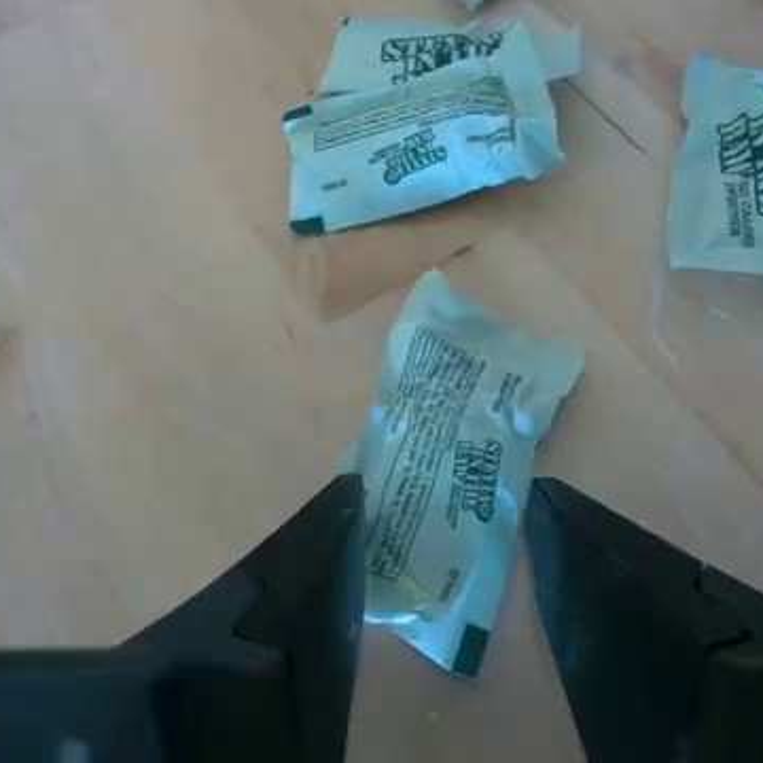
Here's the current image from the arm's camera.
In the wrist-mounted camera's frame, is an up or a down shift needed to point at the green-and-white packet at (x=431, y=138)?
up

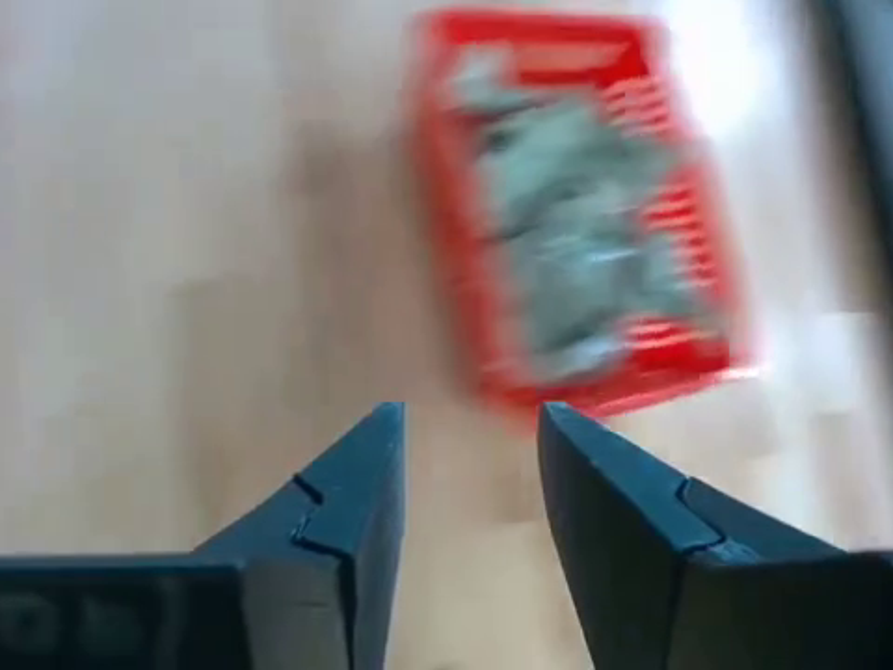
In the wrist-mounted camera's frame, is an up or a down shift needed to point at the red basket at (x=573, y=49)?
up

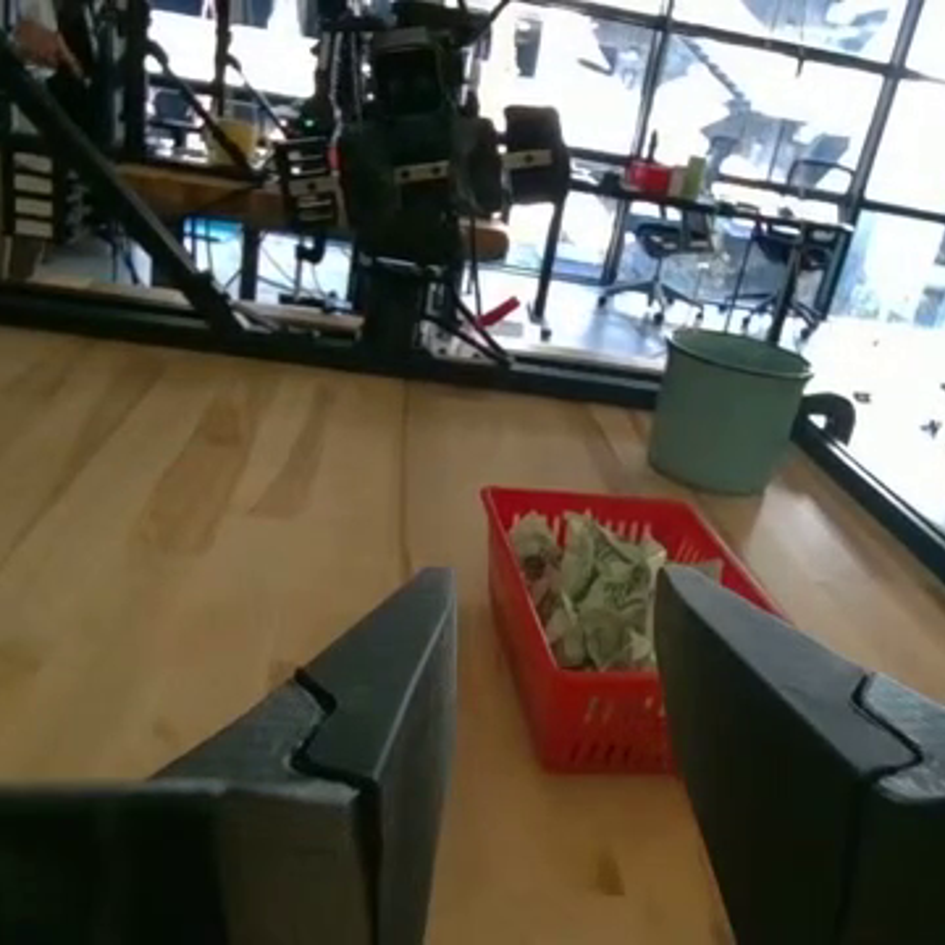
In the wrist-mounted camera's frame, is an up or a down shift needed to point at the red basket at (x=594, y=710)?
down

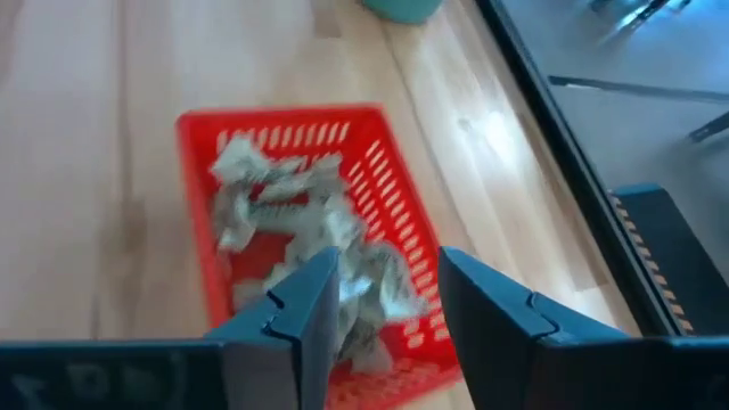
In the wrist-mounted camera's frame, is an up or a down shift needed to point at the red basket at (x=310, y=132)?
up

